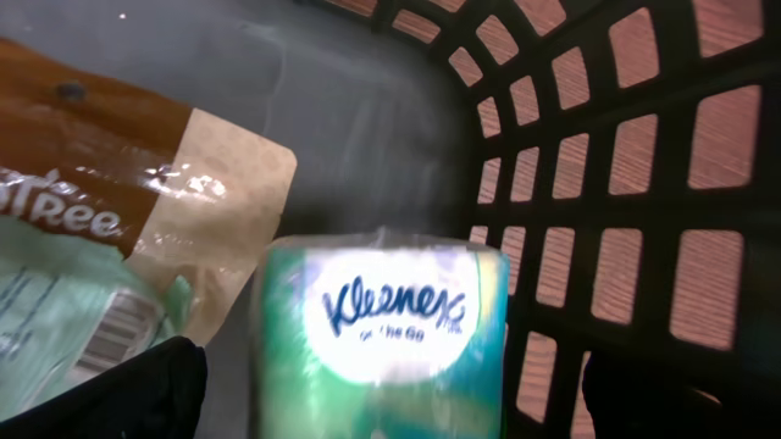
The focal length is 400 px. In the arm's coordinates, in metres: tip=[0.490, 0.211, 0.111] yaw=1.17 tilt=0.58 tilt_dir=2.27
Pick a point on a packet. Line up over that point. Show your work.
Packet: pixel (381, 305)
Going straight down, the gripper lands at: (387, 361)
Gap right in the image ≈ -0.009 m
Gap up in the image ≈ 0.018 m
Image right, in the arm's axes = (cos(yaw), sin(yaw)) = (cos(1.17), sin(1.17)) = (0.390, 0.921)
Image up, in the arm's axes = (-sin(yaw), cos(yaw)) = (-0.921, 0.390)
Move = gap right × image right + gap up × image up = -0.009 × (0.390, 0.921) + 0.018 × (-0.921, 0.390) = (-0.020, -0.001) m
Goal = tip + move = (0.490, 0.211) + (-0.020, -0.001) = (0.470, 0.210) m
Length of the move = √((-0.020)² + (-0.001)²) = 0.02002 m
Already lined up (within 0.02 m)? 0.02002 ≥ 0.02, so no
